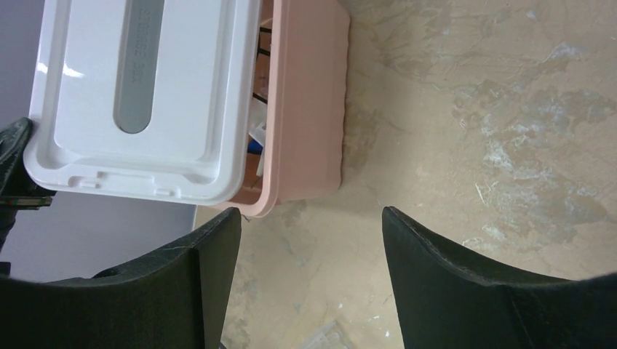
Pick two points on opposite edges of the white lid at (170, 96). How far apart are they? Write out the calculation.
Physical size ≈ 21.3 cm
Edges: (33, 83), (248, 104)
Size in the image = sqrt((248 - 33)^2 + (104 - 83)^2) = 216 px
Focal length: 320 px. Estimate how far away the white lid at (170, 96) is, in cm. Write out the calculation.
Depth = focal length * physical size / size in the image = 320 * 21.3 / 216 = 31.6 cm
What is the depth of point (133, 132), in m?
0.30
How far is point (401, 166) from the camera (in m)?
0.37
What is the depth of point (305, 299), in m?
0.46
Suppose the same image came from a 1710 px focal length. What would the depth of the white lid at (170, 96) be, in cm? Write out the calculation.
Depth = focal length * physical size / size in the image = 1710 * 21.3 / 216 = 168.6 cm
